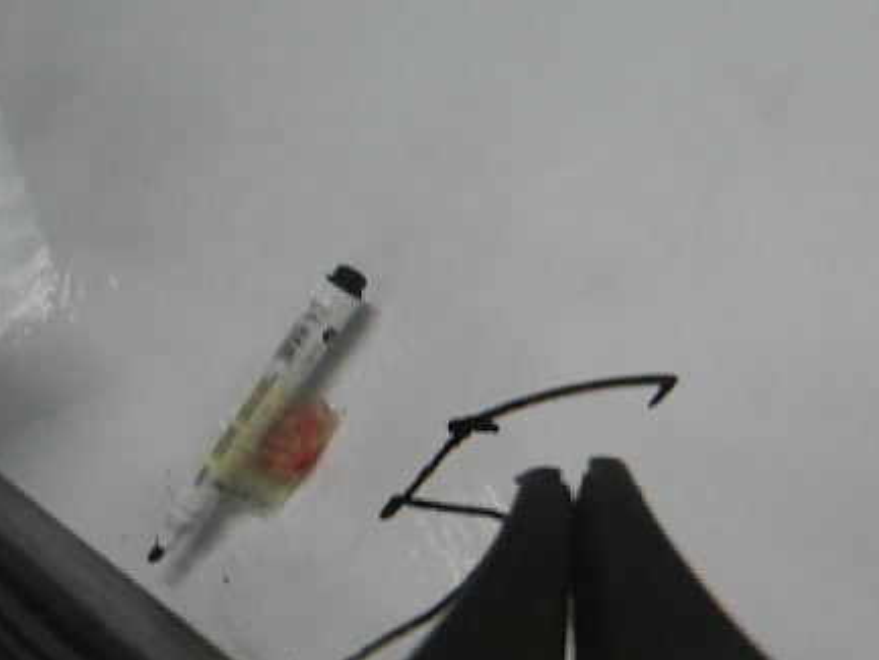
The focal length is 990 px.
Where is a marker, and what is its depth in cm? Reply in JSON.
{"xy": [335, 305], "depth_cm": 36.7}
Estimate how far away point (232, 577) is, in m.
0.370
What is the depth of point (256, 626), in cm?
35.7
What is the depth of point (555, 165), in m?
0.368
